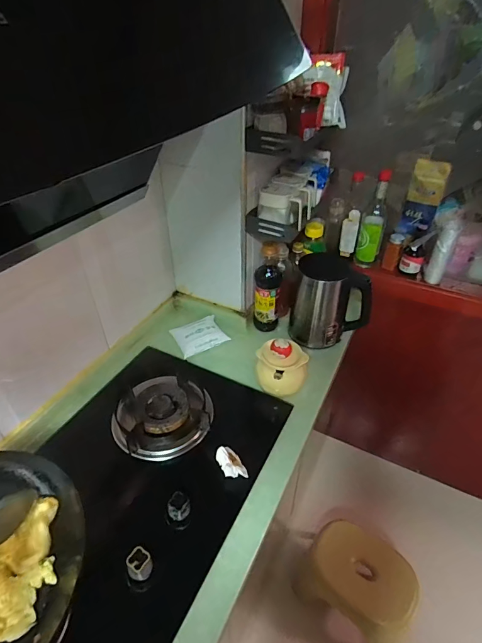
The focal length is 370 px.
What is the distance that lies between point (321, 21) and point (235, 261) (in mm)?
589

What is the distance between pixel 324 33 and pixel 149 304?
2.668ft

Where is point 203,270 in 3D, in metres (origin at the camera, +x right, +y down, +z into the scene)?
(-0.109, -0.147, 1.065)

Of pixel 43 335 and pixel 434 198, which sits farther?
pixel 434 198

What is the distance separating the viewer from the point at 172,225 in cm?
101.8

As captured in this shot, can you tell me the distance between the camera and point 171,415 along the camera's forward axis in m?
0.81

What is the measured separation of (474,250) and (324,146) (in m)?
0.53

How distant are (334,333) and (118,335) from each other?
0.59 meters

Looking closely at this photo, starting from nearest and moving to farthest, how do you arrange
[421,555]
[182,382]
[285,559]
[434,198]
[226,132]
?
[226,132]
[182,382]
[434,198]
[285,559]
[421,555]

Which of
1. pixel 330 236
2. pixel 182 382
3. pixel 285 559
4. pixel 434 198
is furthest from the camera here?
pixel 285 559

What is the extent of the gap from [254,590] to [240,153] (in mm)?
1411

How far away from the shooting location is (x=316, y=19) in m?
0.85

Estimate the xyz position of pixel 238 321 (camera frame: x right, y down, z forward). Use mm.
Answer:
(-8, 1, 1072)

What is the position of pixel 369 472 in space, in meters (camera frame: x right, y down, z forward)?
(0.573, 0.674, 1.636)

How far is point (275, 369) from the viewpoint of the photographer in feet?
2.75

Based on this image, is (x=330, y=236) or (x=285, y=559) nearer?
(x=330, y=236)

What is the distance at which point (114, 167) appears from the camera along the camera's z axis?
94.1cm

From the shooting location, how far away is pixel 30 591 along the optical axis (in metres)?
0.52

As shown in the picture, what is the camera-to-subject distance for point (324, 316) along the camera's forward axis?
0.99 meters

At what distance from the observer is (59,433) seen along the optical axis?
2.855 ft

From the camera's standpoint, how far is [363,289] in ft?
3.04

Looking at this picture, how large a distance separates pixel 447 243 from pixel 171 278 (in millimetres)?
792
